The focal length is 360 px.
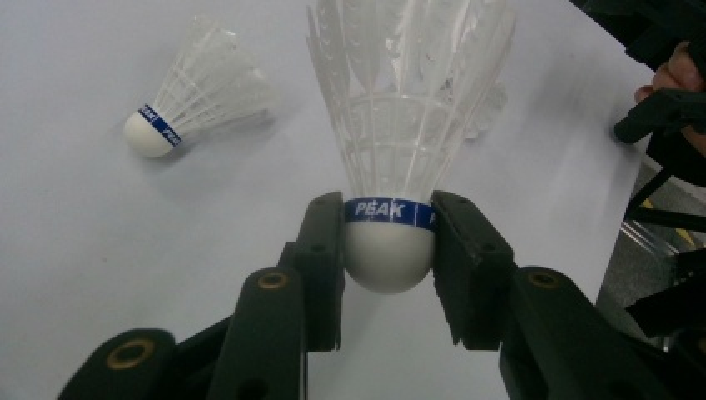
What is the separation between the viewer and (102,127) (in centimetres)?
20.4

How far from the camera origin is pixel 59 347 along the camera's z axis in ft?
0.529

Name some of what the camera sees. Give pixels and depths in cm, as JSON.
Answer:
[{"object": "white feather shuttlecock", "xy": [388, 250], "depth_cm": 8.6}]

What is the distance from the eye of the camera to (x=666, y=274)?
4.090 feet

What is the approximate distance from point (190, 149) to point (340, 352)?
0.478 ft

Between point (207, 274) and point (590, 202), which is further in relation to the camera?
point (590, 202)

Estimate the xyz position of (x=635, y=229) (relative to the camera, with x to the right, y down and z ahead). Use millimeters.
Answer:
(989, 102, 1258)

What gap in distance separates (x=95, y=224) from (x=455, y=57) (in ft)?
0.631

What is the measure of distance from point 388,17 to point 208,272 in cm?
16.2

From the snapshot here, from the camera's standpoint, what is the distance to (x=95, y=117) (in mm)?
205

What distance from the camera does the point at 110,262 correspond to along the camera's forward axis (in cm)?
18.0

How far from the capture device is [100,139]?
0.660 ft

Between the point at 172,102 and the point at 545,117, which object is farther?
the point at 545,117

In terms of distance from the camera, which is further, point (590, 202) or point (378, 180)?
point (590, 202)

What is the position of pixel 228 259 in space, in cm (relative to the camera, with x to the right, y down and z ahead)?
(-6.8, 3.2, 19.7)

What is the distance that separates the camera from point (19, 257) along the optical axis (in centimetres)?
16.9

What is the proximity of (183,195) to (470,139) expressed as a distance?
208 mm

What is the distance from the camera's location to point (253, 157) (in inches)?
8.84
